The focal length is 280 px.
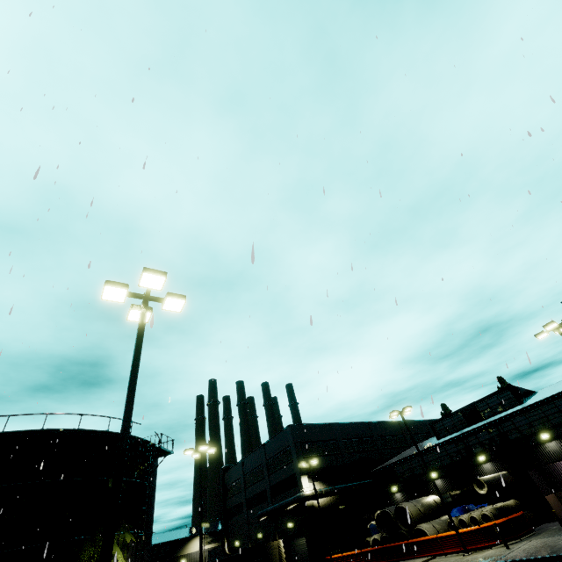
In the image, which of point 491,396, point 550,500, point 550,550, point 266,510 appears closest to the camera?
point 550,550

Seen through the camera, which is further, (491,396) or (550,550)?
(491,396)

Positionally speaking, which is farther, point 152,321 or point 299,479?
point 299,479

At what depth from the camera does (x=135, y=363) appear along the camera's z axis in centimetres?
753

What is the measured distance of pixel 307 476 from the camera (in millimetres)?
36062

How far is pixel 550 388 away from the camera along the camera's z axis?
101 ft

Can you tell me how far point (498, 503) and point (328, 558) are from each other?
1807 centimetres

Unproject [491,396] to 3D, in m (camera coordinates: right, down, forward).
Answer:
(23.30, 12.79, 31.12)

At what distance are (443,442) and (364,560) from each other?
14.0 metres

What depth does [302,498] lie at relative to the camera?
33062 millimetres

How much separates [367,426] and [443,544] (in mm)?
25546

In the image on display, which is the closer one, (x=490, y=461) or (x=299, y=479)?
(x=490, y=461)

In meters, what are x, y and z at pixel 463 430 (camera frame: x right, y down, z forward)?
(20.60, 16.93, 31.77)

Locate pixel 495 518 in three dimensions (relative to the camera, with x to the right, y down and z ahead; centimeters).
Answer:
(1695, 1876, 2219)

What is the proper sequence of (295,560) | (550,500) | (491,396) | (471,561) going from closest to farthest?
(471,561) < (550,500) < (491,396) < (295,560)

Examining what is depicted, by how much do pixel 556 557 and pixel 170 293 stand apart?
21782 mm

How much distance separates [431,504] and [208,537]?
2352 inches

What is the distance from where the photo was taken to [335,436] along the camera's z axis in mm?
42281

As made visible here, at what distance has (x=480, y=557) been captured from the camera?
60.4 feet

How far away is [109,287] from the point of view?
8453 mm

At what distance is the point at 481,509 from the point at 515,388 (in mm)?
12787

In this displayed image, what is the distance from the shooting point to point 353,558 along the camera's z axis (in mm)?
27812

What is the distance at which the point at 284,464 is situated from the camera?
38.9 m
